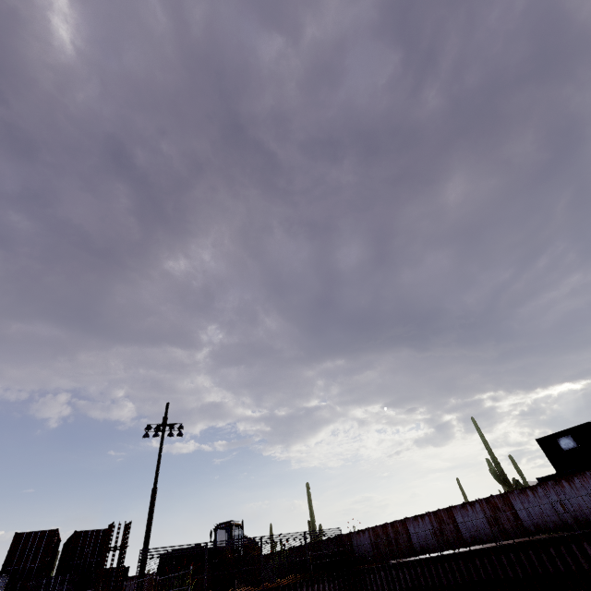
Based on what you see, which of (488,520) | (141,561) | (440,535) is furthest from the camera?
(440,535)

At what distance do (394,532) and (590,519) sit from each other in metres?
12.7

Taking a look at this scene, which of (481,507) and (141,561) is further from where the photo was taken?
(481,507)

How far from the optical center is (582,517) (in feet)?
52.3

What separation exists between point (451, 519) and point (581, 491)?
8050 millimetres

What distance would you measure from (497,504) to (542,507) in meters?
2.44

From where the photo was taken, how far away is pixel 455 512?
2047 centimetres

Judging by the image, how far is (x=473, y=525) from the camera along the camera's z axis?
1947cm

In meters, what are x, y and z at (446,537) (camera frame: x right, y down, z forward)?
(10.41, 16.71, 20.38)

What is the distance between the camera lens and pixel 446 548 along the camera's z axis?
20.2m

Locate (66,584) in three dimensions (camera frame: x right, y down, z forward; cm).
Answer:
(-1534, 1935, 1975)

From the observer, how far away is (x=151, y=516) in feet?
59.4

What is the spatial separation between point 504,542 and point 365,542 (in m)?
10.6

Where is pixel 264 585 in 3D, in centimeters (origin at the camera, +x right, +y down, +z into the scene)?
(-200, 1873, 1906)

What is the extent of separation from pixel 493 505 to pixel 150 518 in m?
21.6

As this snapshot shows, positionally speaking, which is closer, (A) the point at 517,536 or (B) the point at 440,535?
(A) the point at 517,536

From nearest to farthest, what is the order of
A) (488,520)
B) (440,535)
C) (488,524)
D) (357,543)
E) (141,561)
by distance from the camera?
1. (141,561)
2. (488,520)
3. (488,524)
4. (440,535)
5. (357,543)

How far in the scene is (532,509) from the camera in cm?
1755

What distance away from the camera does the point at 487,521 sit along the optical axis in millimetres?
19000

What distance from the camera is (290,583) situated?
65.7 feet

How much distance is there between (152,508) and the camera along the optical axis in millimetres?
18359

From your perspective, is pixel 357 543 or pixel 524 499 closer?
pixel 524 499

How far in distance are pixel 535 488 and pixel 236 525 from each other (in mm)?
21911
